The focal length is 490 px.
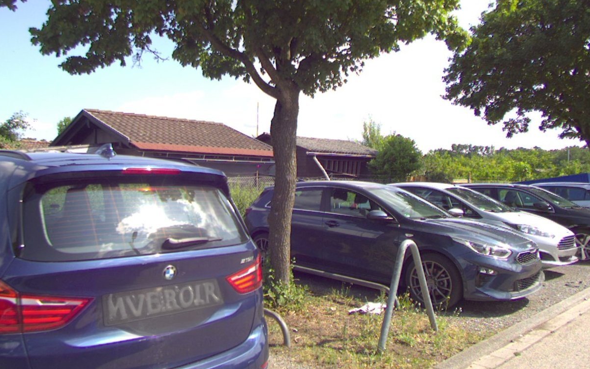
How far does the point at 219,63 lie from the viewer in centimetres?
575

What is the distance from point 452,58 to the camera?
60.7ft

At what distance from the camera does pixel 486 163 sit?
32.9m

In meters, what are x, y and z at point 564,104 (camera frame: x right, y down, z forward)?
(8.57, -2.50, 17.02)

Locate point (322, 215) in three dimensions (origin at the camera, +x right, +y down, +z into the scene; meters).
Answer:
(0.36, 0.42, 7.02)

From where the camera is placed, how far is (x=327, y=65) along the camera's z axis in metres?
5.38

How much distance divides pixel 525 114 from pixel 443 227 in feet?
54.5

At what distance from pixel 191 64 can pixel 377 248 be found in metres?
3.43

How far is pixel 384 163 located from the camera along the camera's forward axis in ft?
61.4

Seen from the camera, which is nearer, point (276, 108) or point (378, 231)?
point (276, 108)

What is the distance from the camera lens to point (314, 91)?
5.90 meters

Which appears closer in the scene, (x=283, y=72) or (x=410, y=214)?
(x=283, y=72)

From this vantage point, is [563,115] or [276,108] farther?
[563,115]

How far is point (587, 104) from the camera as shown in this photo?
15.7 m

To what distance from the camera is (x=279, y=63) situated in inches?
223

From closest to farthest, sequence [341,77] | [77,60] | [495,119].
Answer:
[77,60]
[341,77]
[495,119]

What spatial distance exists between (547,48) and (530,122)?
6549mm

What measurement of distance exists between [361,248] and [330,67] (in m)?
2.44

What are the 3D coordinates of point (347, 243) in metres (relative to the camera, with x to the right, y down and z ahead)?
(0.68, 0.76, 6.71)

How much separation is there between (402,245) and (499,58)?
11102 millimetres

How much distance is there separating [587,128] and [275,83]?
15489mm

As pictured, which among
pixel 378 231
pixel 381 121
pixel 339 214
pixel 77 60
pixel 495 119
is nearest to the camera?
pixel 77 60

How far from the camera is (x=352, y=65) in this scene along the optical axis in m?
5.76
